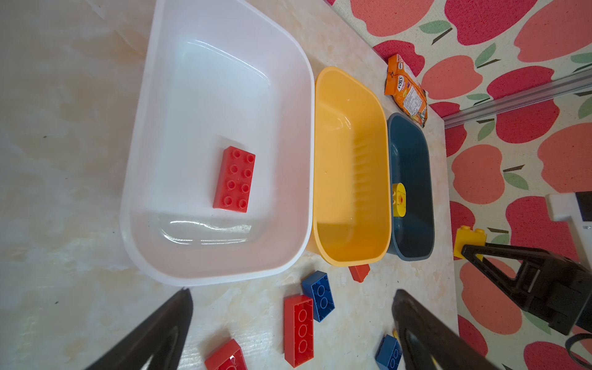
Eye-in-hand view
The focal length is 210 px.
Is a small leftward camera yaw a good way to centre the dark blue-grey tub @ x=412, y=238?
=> no
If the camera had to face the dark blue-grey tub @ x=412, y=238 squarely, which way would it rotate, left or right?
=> right
